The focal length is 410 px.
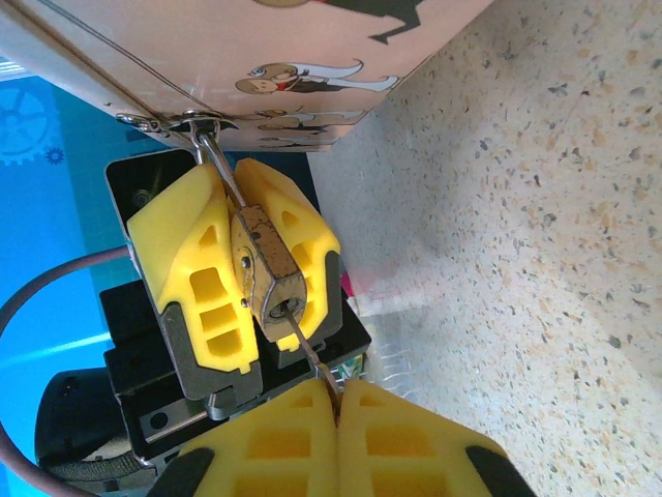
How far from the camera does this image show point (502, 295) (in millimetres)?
154

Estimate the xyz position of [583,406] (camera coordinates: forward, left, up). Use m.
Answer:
(0.121, -0.076, -0.047)

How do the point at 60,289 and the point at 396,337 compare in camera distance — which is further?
the point at 60,289

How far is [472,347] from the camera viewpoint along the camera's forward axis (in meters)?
0.19

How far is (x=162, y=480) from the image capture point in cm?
5.6

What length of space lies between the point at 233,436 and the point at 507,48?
0.405ft

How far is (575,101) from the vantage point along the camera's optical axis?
98 millimetres

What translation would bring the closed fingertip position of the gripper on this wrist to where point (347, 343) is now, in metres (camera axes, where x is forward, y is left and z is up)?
(0.076, -0.005, -0.003)

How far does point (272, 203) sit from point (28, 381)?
0.77 m

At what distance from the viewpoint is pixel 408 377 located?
1.101 feet

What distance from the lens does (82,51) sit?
7.4 centimetres

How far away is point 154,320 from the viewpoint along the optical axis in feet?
0.52

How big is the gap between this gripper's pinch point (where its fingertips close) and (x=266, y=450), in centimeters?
2.4

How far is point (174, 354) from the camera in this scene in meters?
0.12

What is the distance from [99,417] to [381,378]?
0.33m

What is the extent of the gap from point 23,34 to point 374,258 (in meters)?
0.30

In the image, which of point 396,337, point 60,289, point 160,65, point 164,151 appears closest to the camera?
point 160,65

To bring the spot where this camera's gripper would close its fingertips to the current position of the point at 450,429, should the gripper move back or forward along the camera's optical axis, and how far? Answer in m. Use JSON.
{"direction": "back", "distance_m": 0.025}

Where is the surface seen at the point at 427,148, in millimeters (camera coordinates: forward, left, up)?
(190, -45, 49)

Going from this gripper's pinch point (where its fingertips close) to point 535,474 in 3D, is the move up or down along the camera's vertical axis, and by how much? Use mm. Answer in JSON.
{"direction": "down", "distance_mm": 54}

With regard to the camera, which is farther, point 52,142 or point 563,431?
point 52,142

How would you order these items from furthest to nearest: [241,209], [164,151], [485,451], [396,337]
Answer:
[396,337]
[164,151]
[241,209]
[485,451]

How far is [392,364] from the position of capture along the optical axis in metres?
0.39

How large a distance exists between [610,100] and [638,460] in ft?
0.30

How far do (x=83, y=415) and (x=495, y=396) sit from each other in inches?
7.84

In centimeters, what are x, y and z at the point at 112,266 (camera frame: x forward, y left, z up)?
(69.2, 37.9, -2.4)

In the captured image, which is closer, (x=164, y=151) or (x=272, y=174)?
(x=272, y=174)
